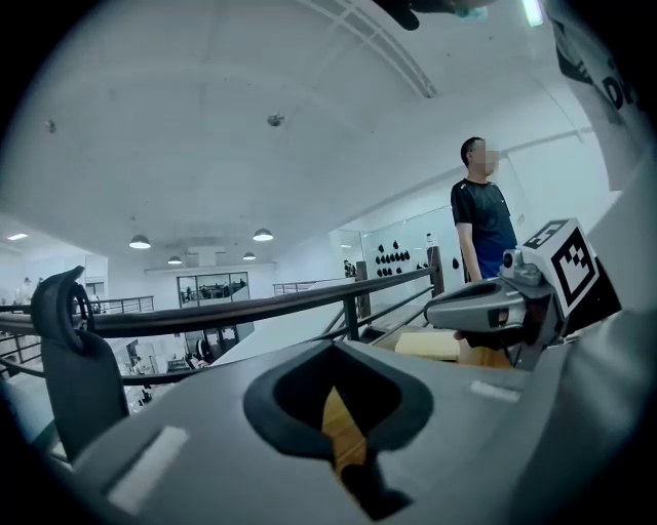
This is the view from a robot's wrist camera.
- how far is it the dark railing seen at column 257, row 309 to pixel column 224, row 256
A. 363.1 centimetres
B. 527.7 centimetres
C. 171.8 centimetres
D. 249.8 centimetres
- B
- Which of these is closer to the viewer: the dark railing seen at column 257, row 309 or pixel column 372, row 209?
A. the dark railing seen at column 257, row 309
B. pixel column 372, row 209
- A
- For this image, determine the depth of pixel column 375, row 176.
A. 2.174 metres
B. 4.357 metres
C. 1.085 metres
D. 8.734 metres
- A
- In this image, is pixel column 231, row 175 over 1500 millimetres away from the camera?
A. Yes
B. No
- A
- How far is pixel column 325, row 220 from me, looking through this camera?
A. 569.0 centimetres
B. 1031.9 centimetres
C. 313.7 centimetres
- C
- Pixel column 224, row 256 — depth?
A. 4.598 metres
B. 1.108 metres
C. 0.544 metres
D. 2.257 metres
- A
